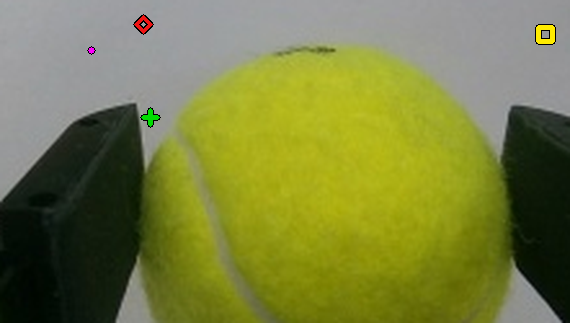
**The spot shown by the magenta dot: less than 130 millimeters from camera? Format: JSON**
{"result": false}

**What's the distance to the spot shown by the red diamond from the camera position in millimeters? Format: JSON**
{"result_mm": 219}

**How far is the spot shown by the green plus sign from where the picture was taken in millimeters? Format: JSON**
{"result_mm": 200}

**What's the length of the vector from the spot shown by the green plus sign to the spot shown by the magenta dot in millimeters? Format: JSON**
{"result_mm": 38}

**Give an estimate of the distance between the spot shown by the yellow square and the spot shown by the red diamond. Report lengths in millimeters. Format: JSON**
{"result_mm": 163}

